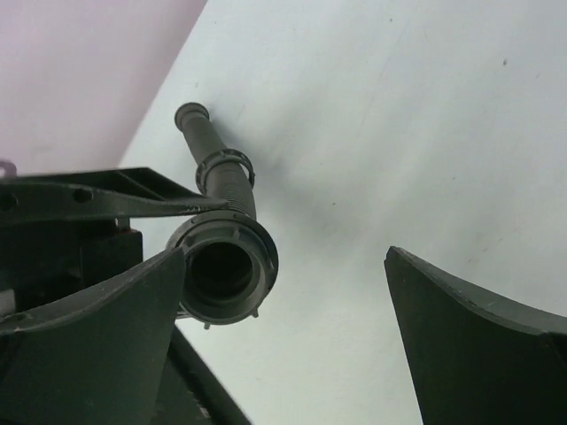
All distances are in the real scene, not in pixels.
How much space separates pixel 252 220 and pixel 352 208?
21.0 centimetres

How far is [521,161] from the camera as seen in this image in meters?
0.311

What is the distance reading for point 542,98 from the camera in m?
0.314

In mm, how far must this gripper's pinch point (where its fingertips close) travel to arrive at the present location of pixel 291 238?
276

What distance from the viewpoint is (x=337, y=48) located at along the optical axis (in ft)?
1.503

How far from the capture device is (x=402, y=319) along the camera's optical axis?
129mm

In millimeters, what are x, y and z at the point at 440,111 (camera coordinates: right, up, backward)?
(161, 109, -363)

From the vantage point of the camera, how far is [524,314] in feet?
0.255

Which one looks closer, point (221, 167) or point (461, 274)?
point (461, 274)

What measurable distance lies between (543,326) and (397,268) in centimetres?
6.9

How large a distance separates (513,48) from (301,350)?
0.379m

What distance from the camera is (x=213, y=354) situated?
17.68 inches

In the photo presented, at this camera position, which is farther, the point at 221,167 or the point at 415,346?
the point at 221,167

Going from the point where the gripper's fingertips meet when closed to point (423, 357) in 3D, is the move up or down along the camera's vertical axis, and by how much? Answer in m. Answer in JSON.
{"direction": "down", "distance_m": 0.029}

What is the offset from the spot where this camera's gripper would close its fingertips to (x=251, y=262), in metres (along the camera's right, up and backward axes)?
(-0.021, -0.012, -0.060)

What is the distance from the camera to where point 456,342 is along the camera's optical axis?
0.088 m

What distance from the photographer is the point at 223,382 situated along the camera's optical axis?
430mm

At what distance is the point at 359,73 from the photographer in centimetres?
43.0

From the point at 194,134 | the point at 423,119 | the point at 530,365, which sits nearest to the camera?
the point at 530,365

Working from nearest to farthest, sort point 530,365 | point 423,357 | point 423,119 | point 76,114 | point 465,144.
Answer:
point 530,365, point 423,357, point 465,144, point 423,119, point 76,114

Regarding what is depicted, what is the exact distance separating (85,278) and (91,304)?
0.160 meters

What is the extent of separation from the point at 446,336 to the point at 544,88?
329 mm

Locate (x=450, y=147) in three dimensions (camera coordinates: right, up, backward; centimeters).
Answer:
(16.5, 6.8, -34.8)

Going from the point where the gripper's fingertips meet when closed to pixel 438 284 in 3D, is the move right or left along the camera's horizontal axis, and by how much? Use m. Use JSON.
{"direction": "right", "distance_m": 0.045}

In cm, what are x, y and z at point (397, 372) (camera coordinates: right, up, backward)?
(10.4, -14.9, -32.5)

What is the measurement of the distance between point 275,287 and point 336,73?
285 millimetres

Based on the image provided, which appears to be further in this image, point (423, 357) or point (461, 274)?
point (461, 274)
